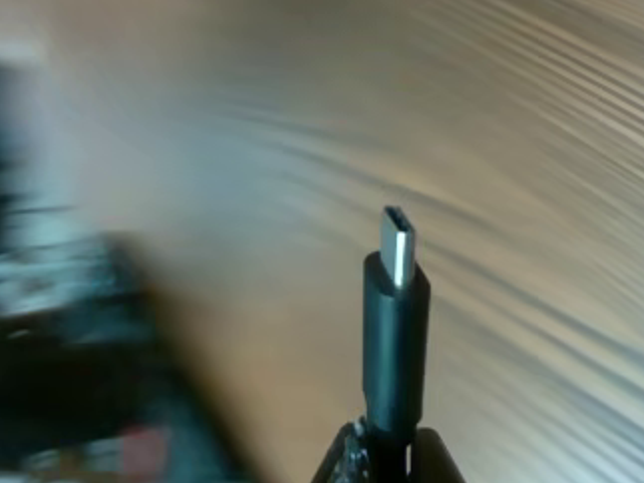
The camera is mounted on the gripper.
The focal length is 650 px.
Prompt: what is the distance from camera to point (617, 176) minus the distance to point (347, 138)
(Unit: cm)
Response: about -13.5 cm

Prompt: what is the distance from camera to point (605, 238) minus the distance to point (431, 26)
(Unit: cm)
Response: about -9.0 cm

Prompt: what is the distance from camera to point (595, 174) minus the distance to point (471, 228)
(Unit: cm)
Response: about -5.2 cm

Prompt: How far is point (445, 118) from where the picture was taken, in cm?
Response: about 32.7 cm

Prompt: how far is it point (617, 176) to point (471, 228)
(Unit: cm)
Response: about 7.8 cm

